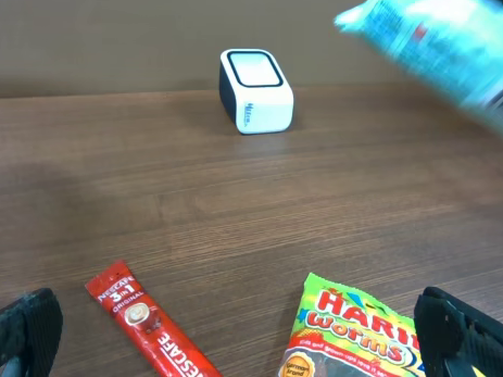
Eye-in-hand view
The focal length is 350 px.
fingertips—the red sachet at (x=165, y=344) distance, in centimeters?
Approximately 17 cm.
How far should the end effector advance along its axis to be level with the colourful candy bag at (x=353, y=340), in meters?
The colourful candy bag at (x=353, y=340): 0.10 m.
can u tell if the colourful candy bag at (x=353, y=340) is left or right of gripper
Right, as far as I can tell.
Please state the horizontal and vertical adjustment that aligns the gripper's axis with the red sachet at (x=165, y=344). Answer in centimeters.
Move 5 cm left and 14 cm down.
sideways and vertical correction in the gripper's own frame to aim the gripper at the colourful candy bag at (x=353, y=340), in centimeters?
Move 8 cm right and 13 cm down.
